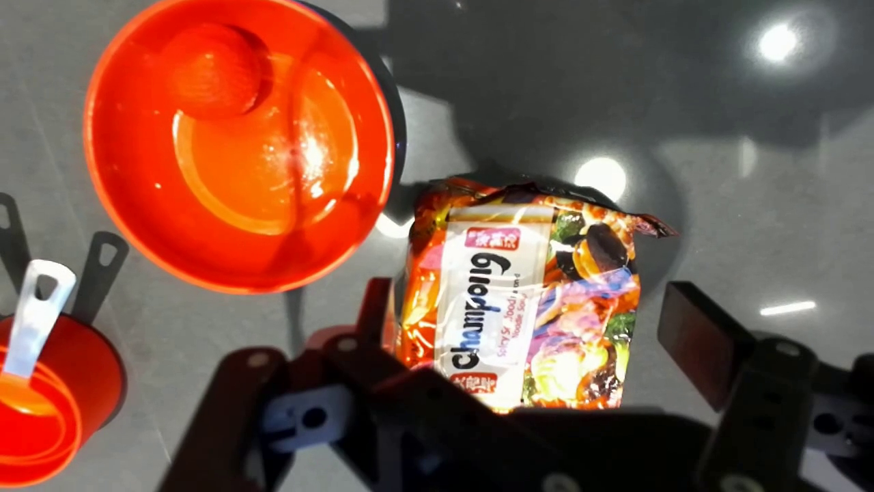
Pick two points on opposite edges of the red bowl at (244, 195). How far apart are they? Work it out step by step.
Real span ≈ 14.2 cm
Edge pixels: (85, 146), (393, 146)
Span in the image = 393 - 85 = 308 px
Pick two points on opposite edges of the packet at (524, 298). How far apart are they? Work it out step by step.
Real span ≈ 13.2 cm
Edge pixels: (407, 262), (632, 331)
Span in the image = √((632 - 407)² + (331 - 262)²) = 235 px
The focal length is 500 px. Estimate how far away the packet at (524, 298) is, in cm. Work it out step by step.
Depth = focal length · real span / span in the image = 500 · 13.2 / 235 = 28.1 cm
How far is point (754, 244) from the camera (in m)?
0.314
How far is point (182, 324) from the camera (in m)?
0.312
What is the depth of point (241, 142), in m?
0.276
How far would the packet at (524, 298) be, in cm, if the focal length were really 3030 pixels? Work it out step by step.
Depth = focal length · real span / span in the image = 3030 · 13.2 / 235 = 170.2 cm
